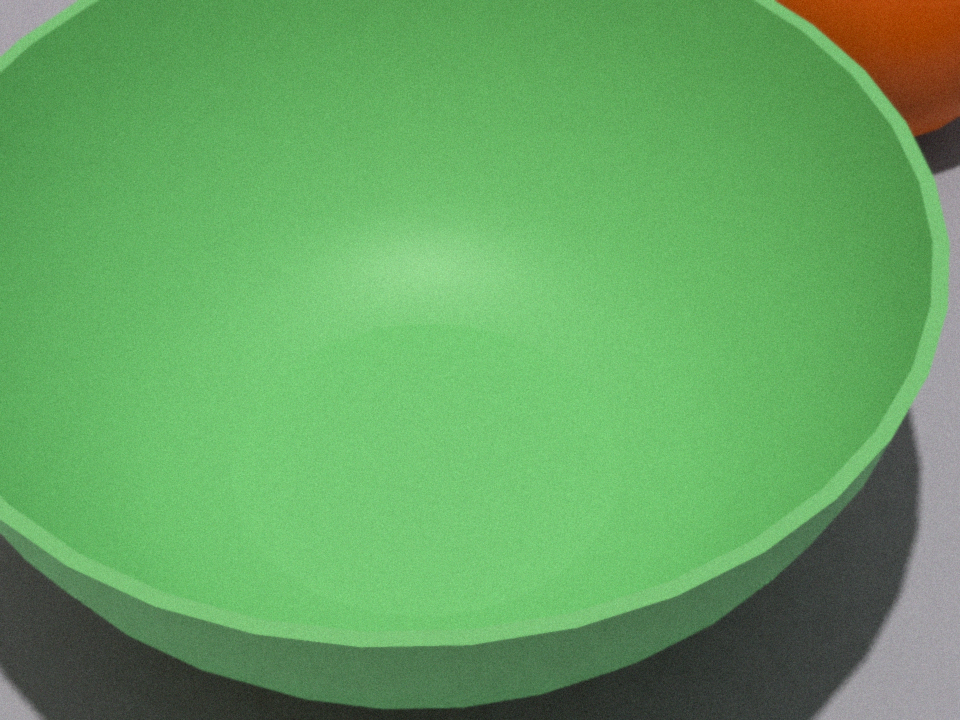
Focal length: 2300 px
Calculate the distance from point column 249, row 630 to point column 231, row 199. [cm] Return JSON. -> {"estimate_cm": 15.8}
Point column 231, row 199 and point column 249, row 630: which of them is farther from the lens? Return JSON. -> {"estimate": "point column 231, row 199"}
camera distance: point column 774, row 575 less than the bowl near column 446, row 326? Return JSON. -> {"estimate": true}
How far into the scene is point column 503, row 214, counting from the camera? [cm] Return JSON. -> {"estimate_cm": 50.0}
